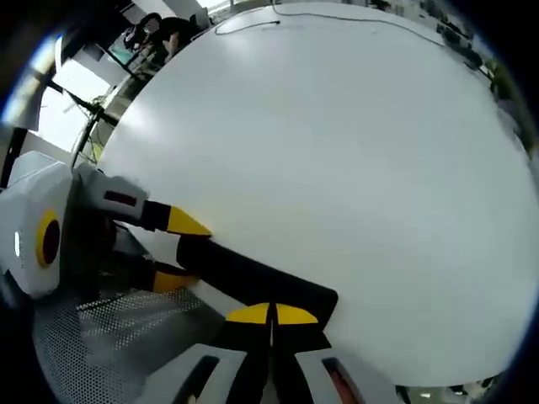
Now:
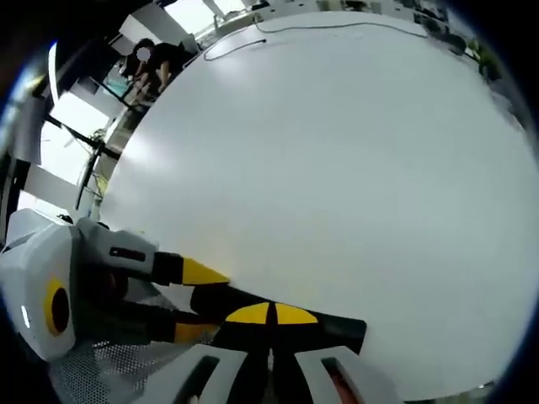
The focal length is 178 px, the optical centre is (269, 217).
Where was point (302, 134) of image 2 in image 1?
[298, 111]
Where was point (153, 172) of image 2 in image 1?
[151, 136]
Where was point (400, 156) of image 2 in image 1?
[388, 143]
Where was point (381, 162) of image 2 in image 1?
[368, 146]
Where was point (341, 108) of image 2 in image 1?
[339, 94]
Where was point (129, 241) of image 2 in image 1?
[123, 187]
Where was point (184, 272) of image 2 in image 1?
[169, 219]
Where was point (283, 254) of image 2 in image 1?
[264, 216]
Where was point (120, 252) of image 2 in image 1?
[114, 197]
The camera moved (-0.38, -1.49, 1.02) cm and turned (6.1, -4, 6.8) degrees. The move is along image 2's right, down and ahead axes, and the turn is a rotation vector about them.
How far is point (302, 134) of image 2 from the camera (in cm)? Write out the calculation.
Same point in image 1: (298, 111)
Lens distortion: too large to triangulate
Depth ≈ 16.6 cm
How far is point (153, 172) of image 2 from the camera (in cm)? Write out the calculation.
Same point in image 1: (151, 136)
Lens distortion: too large to triangulate
Depth ≈ 26.8 cm
